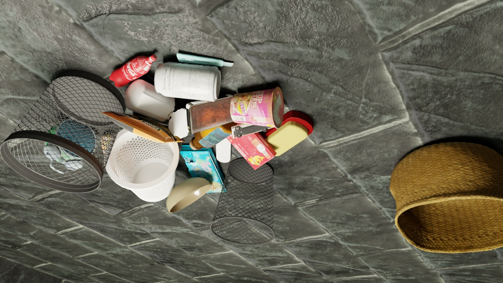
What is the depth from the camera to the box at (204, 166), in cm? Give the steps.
Opposite edges: (188, 144), (211, 192)
Physical size across the view ≈ 16.8 cm
Size in the image = √((211 - 188)² + (192 - 144)²) = 53 px
Focal length ≈ 360 px
Depth = focal length · physical size / size in the image = 360 · 16.8 / 53 = 114.1 cm
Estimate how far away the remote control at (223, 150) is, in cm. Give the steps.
Opposite edges: (224, 138), (226, 163)
Physical size across the view ≈ 7.1 cm
Size in the image = √((226 - 224)² + (163 - 138)²) = 25 px
Depth = focal length · physical size / size in the image = 360 · 7.1 / 25 = 102.2 cm
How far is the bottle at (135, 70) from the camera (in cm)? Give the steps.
Opposite edges: (113, 81), (156, 56)
Physical size across the view ≈ 11.5 cm
Size in the image = √((156 - 113)² + (81 - 56)²) = 50 px
Depth = focal length · physical size / size in the image = 360 · 11.5 / 50 = 82.8 cm
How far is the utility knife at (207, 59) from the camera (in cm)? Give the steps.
Opposite edges: (176, 56), (232, 65)
Physical size across the view ≈ 12.6 cm
Size in the image = √((232 - 176)² + (65 - 56)²) = 57 px
Depth = focal length · physical size / size in the image = 360 · 12.6 / 57 = 79.6 cm
